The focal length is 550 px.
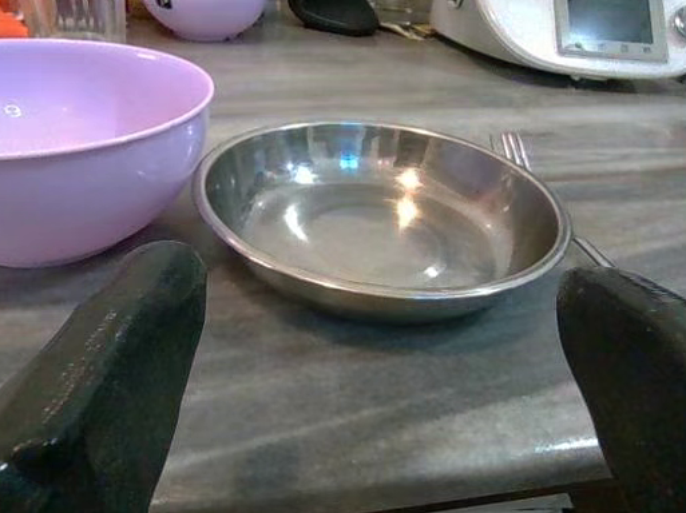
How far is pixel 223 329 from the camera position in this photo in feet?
0.645

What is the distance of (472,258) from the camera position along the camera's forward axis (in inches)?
9.55

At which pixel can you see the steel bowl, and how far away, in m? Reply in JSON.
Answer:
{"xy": [381, 213], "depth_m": 0.267}

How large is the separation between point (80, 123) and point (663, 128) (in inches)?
17.57

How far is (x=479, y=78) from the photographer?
529 mm

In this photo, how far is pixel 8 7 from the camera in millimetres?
528

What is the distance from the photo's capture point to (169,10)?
511mm

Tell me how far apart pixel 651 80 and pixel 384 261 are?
1.688 ft

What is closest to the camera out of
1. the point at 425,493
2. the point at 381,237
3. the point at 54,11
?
the point at 425,493

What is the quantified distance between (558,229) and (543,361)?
0.057 metres

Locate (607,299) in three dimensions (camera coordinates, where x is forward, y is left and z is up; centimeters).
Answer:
(8.5, -4.2, -0.7)

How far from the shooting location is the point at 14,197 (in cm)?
16.1

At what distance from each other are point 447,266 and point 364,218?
1.91 inches

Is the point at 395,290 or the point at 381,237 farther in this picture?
the point at 381,237

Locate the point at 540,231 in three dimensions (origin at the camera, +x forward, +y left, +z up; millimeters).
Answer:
(237, -86, 11)

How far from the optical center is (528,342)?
0.680ft

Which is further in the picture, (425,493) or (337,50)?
(337,50)

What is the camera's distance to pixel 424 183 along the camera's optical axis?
28.1 centimetres
